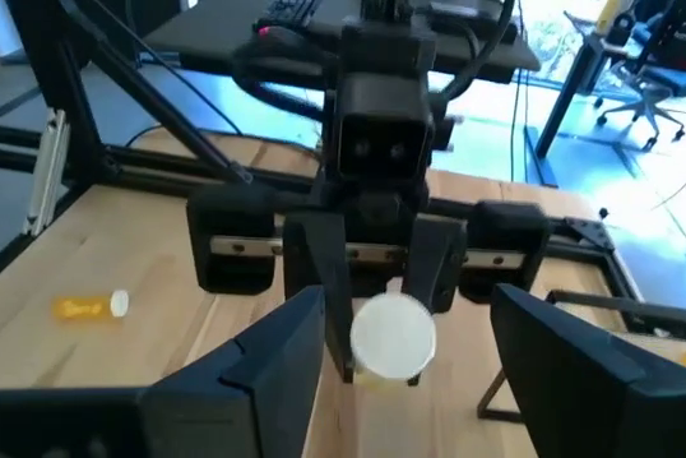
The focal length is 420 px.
How far should the jaws open to grab the white cap at (394, 324) in centimeters? 2.8
How far back from the lens is the white cap at (394, 324) in centimeters? 14.2
